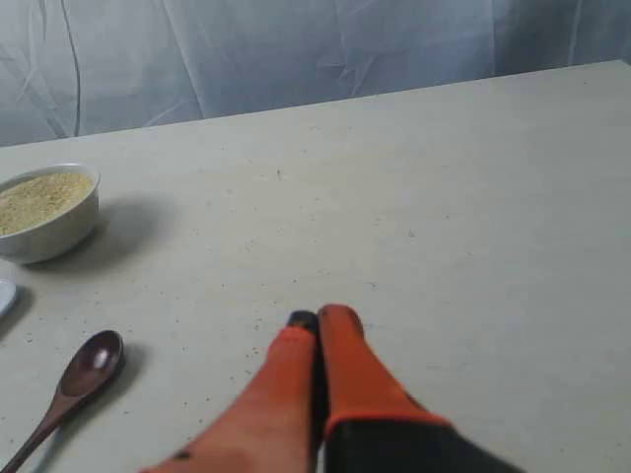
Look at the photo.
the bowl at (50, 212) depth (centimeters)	45.9
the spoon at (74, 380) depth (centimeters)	32.8
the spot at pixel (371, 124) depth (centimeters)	59.3
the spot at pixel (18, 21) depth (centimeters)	73.4
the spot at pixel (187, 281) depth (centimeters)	40.8
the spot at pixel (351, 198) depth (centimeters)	47.0
